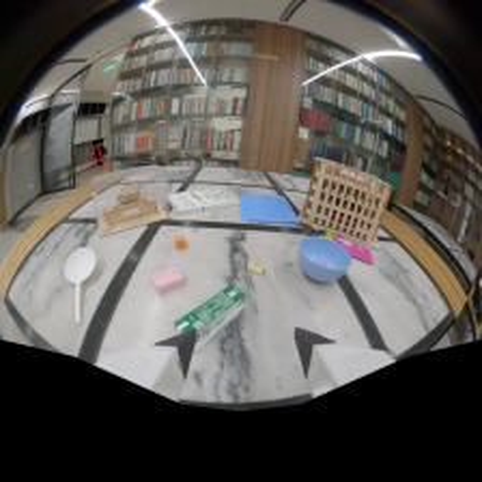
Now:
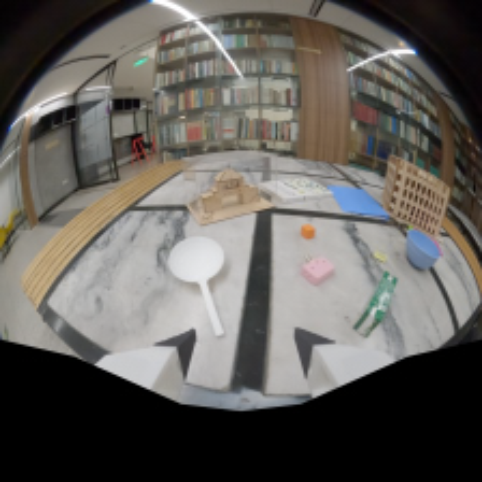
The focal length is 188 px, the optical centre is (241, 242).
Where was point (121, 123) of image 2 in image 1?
[86, 128]
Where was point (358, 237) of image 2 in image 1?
[240, 247]
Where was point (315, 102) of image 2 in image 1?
[261, 110]
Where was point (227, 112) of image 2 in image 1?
[174, 122]
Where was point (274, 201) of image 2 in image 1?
[172, 212]
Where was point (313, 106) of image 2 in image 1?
[259, 114]
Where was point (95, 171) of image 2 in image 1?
[57, 177]
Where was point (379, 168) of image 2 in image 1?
hidden
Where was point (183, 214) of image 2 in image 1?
[94, 226]
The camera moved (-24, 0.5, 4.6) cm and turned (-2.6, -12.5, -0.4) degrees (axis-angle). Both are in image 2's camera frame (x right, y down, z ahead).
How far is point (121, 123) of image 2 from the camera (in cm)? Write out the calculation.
Same point in image 1: (86, 128)
Lens distortion: too large to triangulate
Estimated depth ≈ 408.0 cm
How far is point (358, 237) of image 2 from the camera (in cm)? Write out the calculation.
Same point in image 1: (240, 247)
Lens distortion: too large to triangulate
Estimated depth ≈ 49.7 cm
